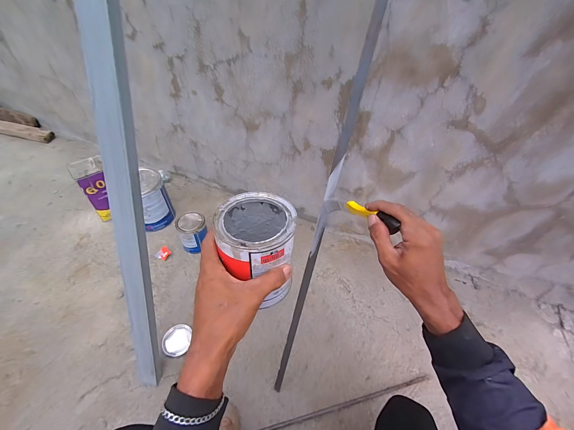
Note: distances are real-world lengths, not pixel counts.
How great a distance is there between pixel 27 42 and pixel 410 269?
1.572m

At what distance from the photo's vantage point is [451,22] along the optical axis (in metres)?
0.535

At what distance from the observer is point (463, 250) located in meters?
0.925

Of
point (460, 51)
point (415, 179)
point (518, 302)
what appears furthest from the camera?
point (518, 302)

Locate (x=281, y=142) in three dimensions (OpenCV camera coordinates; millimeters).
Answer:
(-19, -257, 905)

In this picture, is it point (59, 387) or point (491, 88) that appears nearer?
point (491, 88)

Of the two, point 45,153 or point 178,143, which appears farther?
point 45,153

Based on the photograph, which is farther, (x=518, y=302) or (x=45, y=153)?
(x=45, y=153)

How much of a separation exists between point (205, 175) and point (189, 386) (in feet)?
3.458

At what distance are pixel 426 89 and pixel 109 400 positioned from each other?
1148 millimetres

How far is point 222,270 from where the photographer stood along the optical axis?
29.8cm

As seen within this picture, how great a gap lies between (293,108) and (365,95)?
0.218 metres

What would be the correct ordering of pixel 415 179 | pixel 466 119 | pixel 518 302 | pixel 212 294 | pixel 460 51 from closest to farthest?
pixel 212 294
pixel 460 51
pixel 466 119
pixel 415 179
pixel 518 302

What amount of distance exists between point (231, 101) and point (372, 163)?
519mm

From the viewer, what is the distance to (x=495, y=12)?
1.649 ft

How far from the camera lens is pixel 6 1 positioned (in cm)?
91.4

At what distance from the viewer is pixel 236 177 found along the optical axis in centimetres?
111.8

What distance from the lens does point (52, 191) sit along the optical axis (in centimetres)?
112.4

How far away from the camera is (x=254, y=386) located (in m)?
0.721

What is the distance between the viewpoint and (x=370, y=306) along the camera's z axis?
0.897 meters

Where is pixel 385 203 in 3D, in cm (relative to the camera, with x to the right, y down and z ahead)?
(12.8, -1.5, 33.2)

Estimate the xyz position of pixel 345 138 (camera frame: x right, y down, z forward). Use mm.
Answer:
(100, -129, 433)

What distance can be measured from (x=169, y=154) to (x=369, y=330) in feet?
3.680
